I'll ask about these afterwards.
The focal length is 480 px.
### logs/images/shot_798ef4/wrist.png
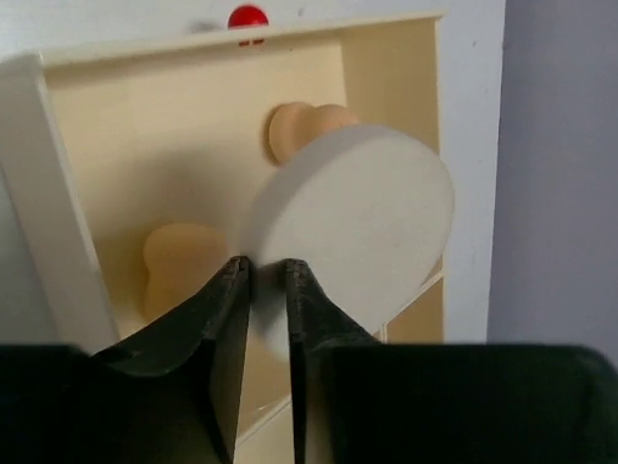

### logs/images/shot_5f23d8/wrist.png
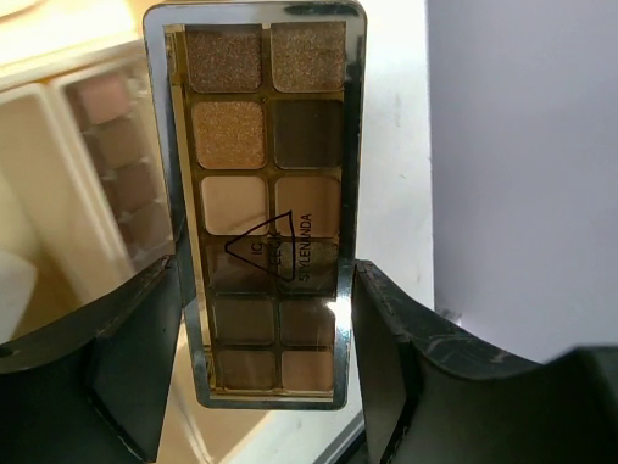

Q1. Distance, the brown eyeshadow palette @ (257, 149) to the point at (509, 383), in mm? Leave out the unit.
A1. 93

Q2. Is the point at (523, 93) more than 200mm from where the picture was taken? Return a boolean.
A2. true

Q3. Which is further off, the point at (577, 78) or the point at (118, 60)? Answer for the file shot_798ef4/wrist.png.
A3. point at (577, 78)

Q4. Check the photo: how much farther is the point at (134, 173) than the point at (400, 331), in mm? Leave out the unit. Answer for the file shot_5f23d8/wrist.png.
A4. 112

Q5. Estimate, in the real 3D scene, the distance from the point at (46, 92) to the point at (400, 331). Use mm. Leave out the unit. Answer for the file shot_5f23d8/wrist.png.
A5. 107

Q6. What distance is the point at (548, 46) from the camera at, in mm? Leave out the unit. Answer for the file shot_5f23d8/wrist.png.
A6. 402

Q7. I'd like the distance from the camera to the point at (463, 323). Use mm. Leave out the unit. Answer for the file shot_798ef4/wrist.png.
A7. 560

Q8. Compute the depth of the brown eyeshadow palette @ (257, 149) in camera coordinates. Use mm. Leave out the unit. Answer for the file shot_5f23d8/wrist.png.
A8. 124

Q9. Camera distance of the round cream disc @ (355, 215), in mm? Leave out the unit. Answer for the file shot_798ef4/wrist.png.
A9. 159

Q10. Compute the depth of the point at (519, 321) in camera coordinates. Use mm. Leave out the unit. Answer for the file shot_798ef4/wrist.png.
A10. 660

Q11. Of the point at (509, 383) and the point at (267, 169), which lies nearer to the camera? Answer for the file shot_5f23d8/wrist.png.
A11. point at (509, 383)

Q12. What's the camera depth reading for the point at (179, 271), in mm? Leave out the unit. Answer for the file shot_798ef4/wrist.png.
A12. 213

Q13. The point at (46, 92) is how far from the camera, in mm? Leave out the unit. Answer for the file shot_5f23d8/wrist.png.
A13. 121

